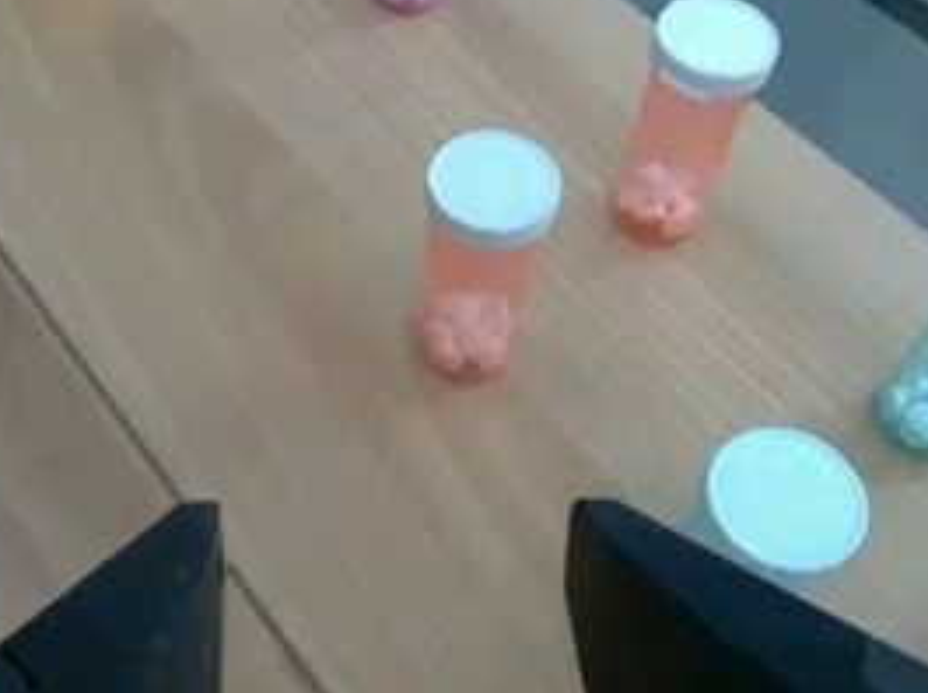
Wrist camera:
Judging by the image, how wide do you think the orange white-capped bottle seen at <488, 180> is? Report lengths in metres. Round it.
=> 0.02 m
